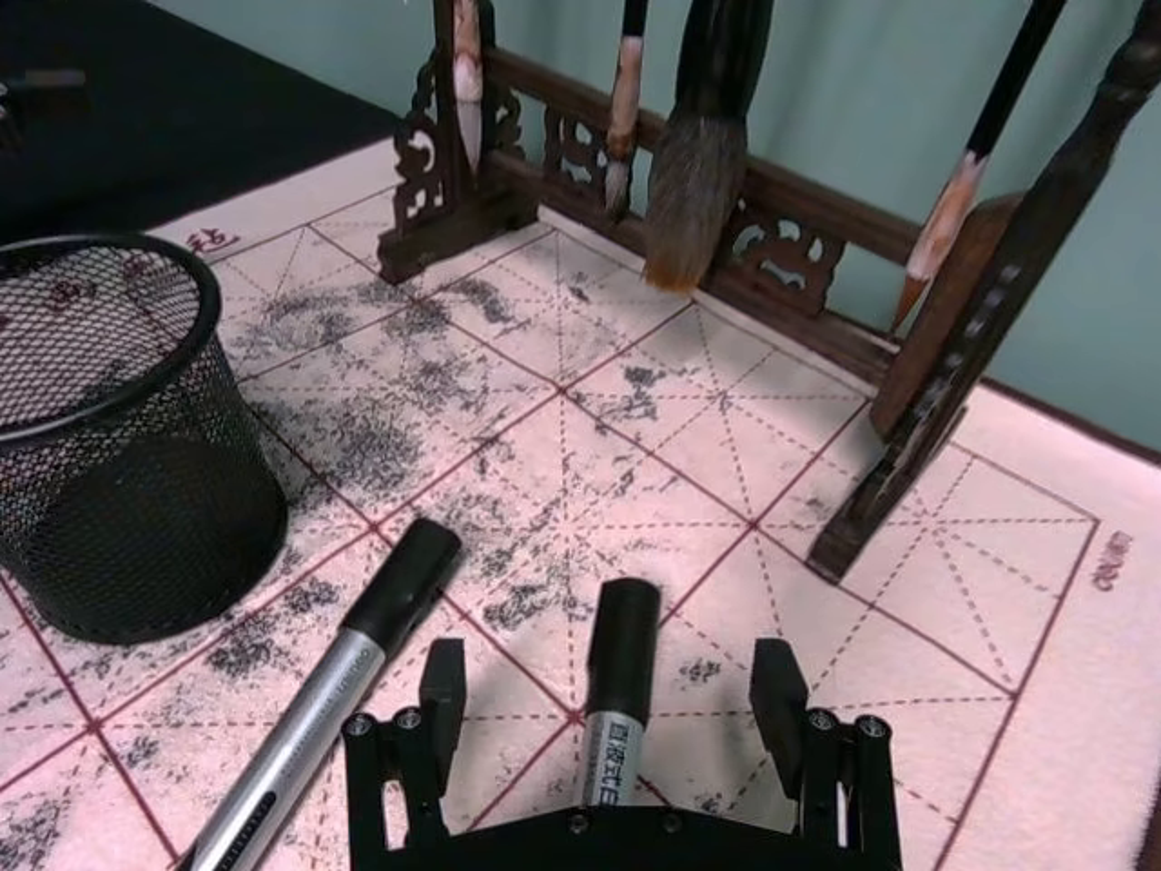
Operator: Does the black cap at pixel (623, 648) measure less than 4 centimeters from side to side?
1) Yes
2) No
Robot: 1
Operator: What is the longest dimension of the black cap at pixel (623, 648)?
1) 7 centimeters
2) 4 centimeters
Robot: 2
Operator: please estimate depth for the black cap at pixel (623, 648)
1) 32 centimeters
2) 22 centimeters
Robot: 2
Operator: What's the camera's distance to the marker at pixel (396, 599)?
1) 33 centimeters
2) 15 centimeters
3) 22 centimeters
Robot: 3
